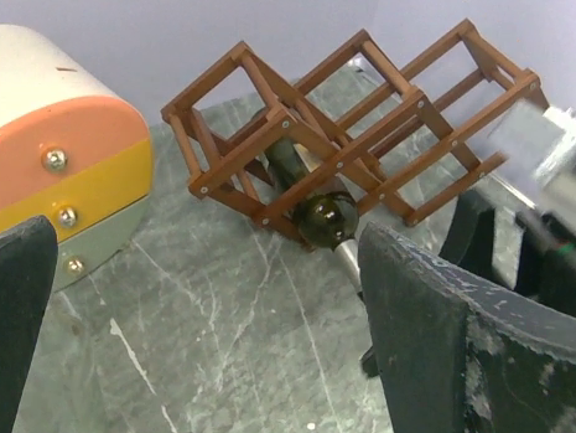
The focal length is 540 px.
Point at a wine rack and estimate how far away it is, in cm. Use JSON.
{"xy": [351, 155], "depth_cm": 57.1}
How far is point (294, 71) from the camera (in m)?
0.957
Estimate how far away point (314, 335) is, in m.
0.601
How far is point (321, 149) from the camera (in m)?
0.562
